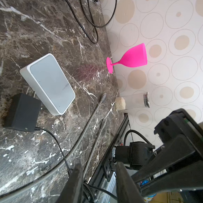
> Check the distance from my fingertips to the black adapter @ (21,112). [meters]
0.14
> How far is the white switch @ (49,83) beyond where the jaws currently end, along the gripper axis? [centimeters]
15
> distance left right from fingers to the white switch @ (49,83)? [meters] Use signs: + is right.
-0.09
